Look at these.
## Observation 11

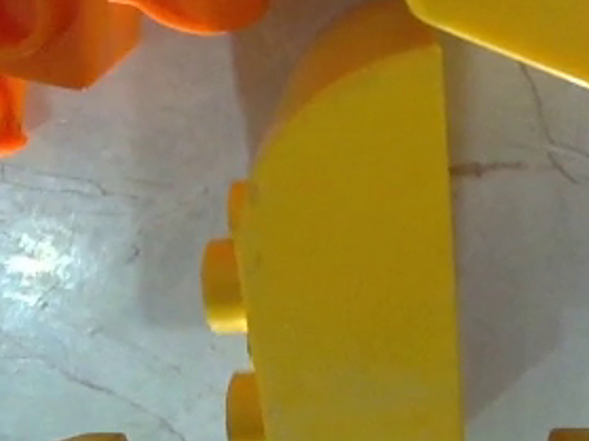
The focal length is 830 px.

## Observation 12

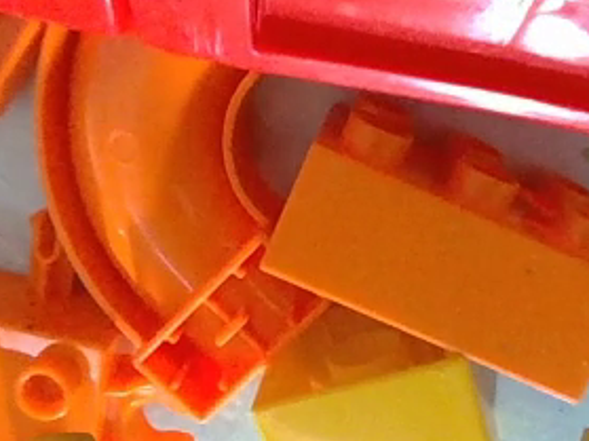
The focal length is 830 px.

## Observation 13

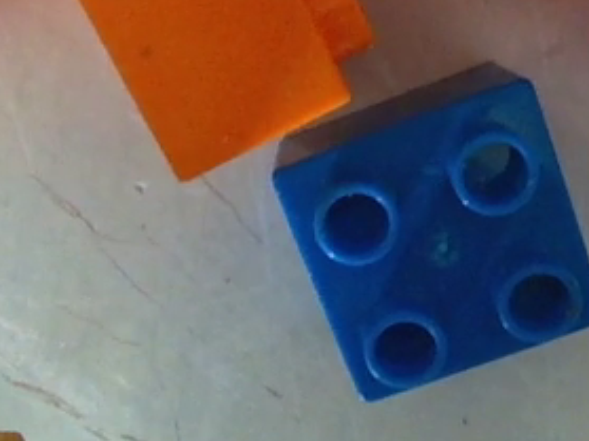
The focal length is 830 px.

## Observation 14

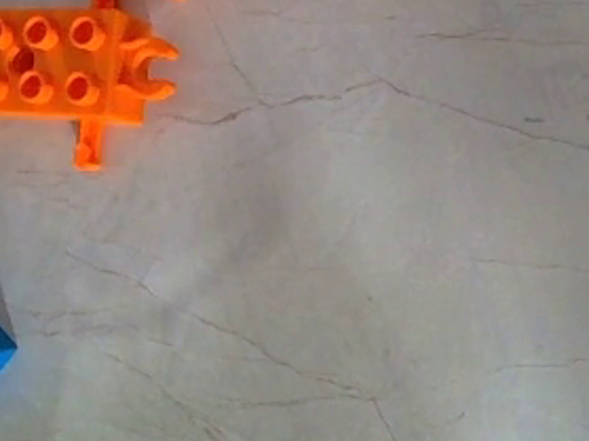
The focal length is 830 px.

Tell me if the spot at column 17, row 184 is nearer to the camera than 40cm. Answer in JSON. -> {"result": true}
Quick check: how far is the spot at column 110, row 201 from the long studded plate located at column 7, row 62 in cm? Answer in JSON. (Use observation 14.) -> {"result_cm": 5.2}
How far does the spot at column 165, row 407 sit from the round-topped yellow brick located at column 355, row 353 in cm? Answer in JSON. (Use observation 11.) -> {"result_cm": 5.0}
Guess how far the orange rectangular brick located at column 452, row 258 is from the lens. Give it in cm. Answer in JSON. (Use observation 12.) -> {"result_cm": 10.9}
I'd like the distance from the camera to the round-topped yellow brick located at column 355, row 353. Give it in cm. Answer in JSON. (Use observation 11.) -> {"result_cm": 7.8}
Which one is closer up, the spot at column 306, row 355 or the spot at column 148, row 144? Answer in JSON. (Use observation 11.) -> {"result": "spot at column 306, row 355"}
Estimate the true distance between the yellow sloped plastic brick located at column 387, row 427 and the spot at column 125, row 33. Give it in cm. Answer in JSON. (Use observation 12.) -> {"result_cm": 6.4}
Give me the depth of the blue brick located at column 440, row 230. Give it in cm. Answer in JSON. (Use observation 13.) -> {"result_cm": 9.4}
